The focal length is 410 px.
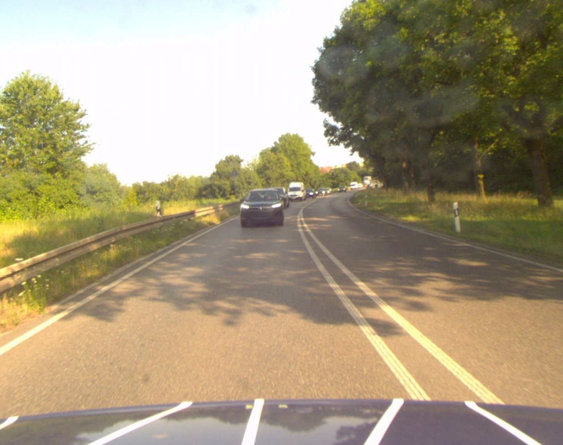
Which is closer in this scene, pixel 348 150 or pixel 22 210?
pixel 22 210

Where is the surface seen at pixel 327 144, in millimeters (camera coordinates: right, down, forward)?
(3143, -5592, 29185)

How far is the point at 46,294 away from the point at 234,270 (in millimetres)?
3715

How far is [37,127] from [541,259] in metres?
26.8

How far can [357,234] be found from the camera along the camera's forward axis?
14.3 metres

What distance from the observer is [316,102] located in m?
29.6

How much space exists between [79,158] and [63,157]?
1027mm

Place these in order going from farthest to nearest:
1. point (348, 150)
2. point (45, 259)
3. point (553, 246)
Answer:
point (348, 150), point (553, 246), point (45, 259)

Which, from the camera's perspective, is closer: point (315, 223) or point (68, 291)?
point (68, 291)

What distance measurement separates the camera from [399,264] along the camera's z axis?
888 cm

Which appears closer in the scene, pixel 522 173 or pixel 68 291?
pixel 68 291

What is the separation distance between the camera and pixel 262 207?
58.4ft

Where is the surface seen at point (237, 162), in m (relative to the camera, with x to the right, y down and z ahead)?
(-7.64, -10.37, 69.17)

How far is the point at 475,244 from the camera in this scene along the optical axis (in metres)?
11.9

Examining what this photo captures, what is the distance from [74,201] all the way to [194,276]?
18.6 meters

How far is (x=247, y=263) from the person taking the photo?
31.6 feet

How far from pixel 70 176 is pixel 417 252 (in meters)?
21.6

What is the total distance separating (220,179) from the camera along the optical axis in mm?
64797

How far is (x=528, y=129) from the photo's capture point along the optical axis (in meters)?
18.9

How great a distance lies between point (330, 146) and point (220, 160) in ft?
142

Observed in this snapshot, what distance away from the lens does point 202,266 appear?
30.5 ft

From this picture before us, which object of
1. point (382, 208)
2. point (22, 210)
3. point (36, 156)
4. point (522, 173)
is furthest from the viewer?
point (522, 173)

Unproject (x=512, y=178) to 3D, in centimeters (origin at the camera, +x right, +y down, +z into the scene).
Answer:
(2223, -435, 4100)
